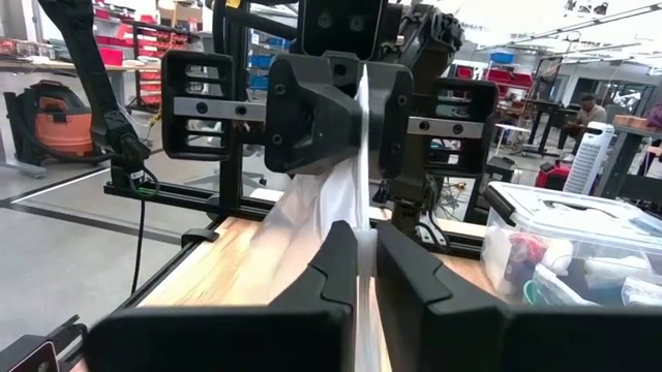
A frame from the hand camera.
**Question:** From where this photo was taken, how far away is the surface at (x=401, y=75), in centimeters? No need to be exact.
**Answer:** 16

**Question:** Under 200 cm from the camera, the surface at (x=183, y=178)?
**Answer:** No.

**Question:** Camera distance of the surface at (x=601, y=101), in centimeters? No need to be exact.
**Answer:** 433

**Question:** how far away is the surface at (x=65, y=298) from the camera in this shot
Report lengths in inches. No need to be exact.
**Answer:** 56

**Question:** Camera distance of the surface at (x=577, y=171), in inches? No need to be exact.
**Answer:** 91

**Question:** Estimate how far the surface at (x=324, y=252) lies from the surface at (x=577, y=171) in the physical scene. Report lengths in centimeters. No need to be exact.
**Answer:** 283

